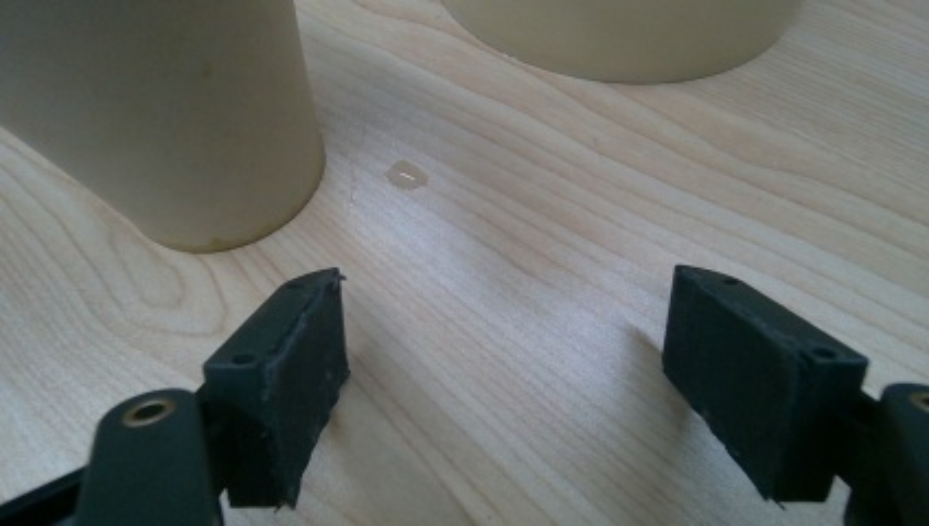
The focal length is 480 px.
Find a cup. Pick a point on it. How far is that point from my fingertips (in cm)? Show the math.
Where the fingertips would meet: pixel (501, 290), depth ≈ 11.2 cm
Cup: pixel (614, 40), depth ≈ 13.8 cm
Ahead = object depth − fingertip depth = 13.8 − 11.2 = 2.6 cm
Right of the fingertips ≈ 3.5 cm
Down from the fingertips ≈ -7.1 cm
Total distance = √(ahead² + right² + down²) = √(2.6² + 3.5² + (-7.1)²) = 8.3 cm
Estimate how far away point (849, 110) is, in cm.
14.2
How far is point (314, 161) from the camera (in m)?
0.123
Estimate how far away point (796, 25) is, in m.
0.162
